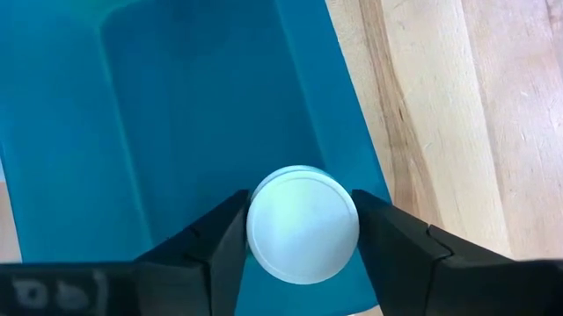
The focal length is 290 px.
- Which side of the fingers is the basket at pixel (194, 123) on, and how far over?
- Roughly 60 mm left.
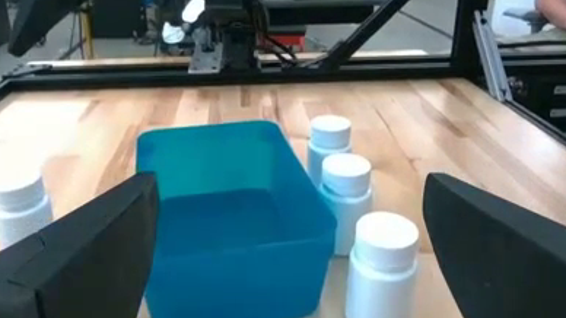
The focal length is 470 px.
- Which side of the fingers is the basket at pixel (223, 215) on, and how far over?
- Roughly 36 mm left.
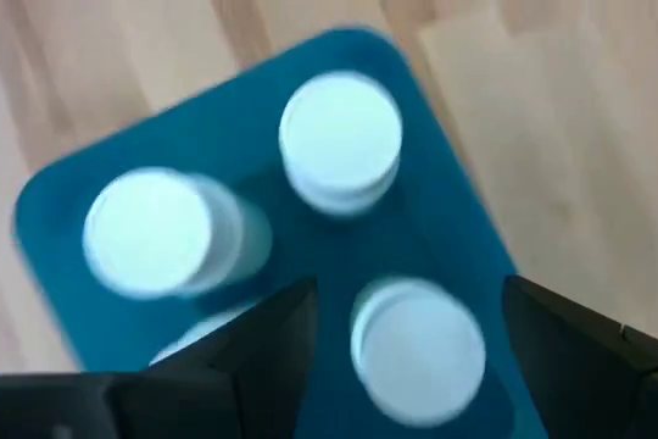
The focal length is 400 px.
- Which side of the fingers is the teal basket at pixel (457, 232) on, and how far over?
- Roughly 28 mm right.
